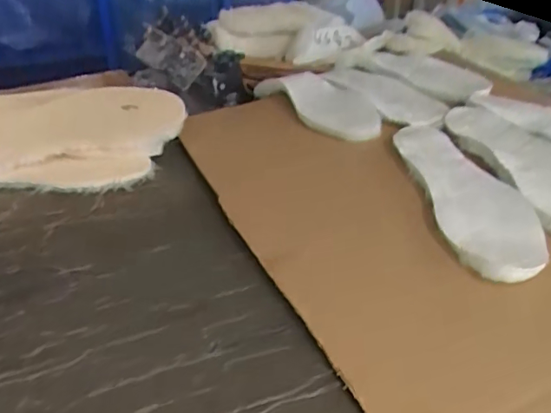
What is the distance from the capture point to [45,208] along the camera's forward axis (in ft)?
1.943

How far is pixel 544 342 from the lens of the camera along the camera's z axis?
1.337 ft

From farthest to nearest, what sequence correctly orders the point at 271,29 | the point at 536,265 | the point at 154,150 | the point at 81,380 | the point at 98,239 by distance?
the point at 271,29, the point at 154,150, the point at 98,239, the point at 536,265, the point at 81,380

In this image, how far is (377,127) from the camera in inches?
27.33

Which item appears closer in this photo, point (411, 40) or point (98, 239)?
point (98, 239)

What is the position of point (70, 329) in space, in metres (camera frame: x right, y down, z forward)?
(-0.177, 0.106, 0.451)

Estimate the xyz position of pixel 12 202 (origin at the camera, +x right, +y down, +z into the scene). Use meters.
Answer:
(-0.298, -0.004, 0.595)

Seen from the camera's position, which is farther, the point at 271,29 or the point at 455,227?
the point at 271,29

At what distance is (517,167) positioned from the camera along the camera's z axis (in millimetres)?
572

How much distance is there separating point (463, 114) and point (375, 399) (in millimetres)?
441

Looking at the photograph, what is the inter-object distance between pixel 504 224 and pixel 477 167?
0.111 meters

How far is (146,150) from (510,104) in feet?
1.653

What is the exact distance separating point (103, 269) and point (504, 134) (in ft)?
1.627

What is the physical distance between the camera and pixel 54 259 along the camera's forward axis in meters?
0.521

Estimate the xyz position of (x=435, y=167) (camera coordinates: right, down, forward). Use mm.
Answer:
(186, -45, 596)

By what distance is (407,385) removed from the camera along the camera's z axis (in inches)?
15.35

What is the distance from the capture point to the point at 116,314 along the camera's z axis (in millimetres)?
468

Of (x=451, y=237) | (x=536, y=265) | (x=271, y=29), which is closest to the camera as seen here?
(x=536, y=265)

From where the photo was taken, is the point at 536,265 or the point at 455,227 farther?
the point at 455,227

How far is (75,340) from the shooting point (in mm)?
439

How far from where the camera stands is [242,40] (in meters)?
1.025

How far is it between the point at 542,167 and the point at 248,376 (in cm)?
39.8

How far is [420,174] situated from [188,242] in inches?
10.79
